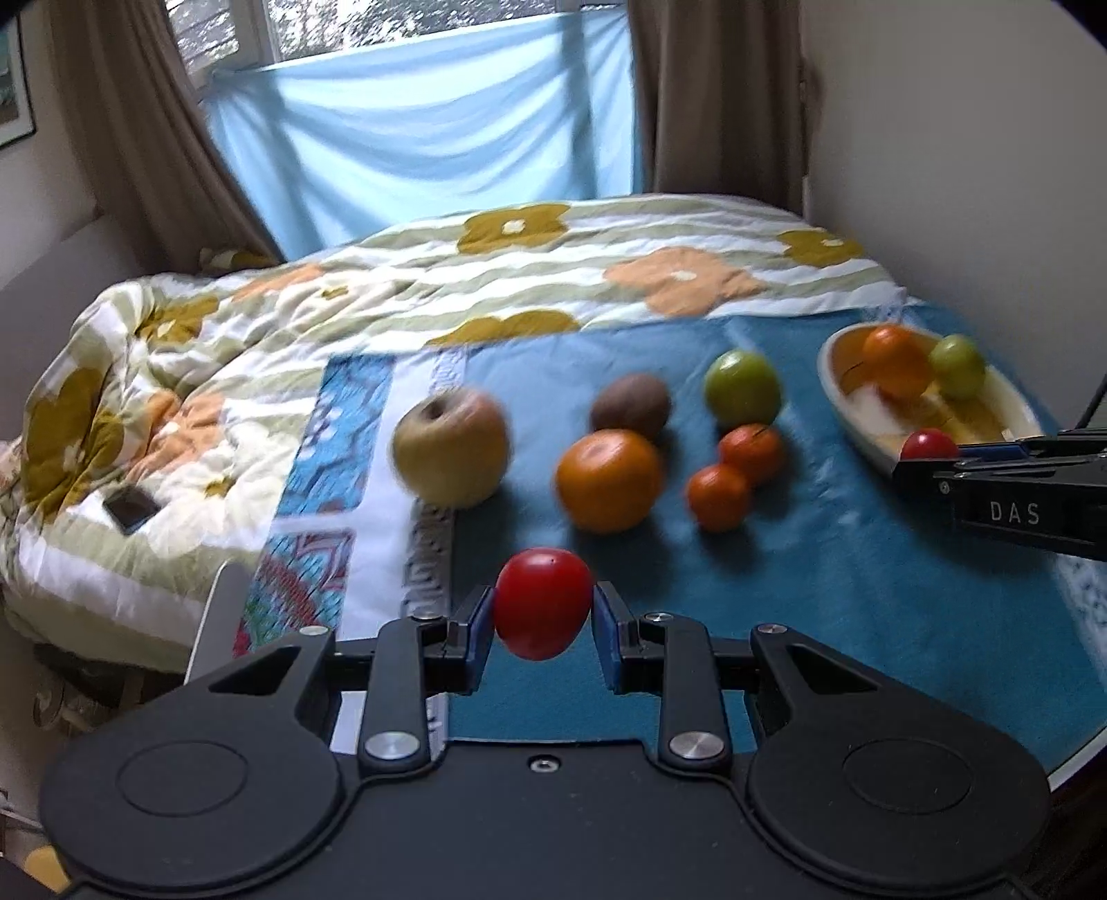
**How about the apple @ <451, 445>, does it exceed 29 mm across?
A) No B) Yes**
B

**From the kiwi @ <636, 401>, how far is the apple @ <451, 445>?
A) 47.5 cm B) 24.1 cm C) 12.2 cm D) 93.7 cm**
C

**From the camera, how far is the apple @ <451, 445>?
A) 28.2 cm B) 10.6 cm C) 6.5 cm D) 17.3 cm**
A

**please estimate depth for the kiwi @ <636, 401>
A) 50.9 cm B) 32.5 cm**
B

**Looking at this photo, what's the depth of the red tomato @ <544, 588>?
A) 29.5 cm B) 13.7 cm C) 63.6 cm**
B

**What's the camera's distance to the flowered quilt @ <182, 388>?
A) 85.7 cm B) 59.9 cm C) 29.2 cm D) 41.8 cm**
A

